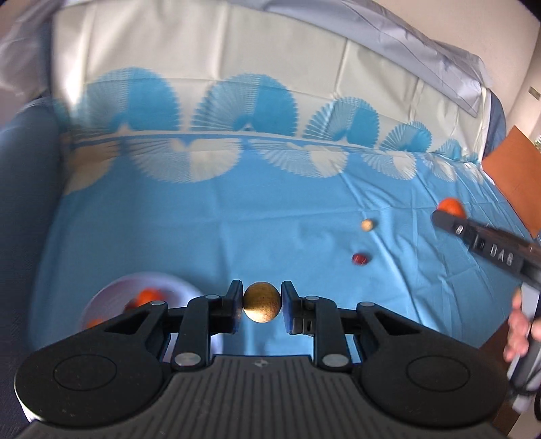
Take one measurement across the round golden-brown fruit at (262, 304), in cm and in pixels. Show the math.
Real size ~ 2.3 cm
Edge pixels: (262, 281), (262, 323)
Size in pixels = 323 - 281 = 42 px
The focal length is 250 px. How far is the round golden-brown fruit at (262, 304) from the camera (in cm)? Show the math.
Depth = focal length * real size / size in pixels = 250 * 2.3 / 42 = 13.7 cm
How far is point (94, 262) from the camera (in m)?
0.330
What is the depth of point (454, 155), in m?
0.846
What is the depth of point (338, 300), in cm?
37.9
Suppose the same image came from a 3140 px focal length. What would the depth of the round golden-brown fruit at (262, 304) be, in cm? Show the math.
Depth = focal length * real size / size in pixels = 3140 * 2.3 / 42 = 172.0 cm
